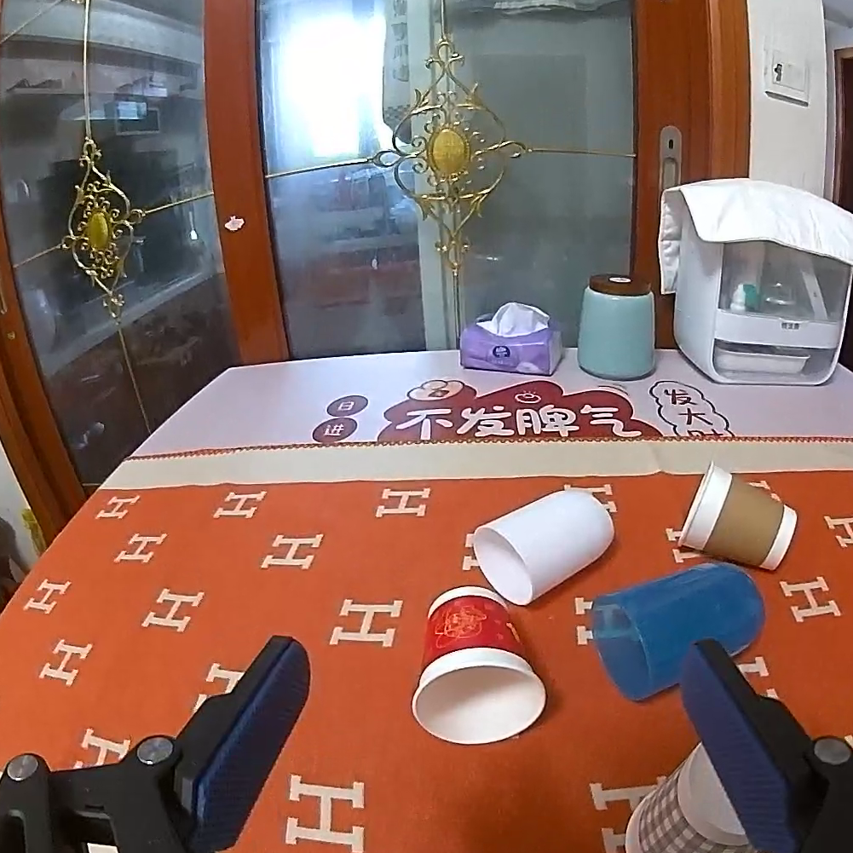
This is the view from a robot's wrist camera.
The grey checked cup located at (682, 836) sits 181 millimeters from the camera.
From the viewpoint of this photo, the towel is 569 millimeters away.
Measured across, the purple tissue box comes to 149 millimeters.
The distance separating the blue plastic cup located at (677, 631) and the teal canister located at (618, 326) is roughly 511 millimeters.
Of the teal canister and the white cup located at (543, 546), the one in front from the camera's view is the white cup.
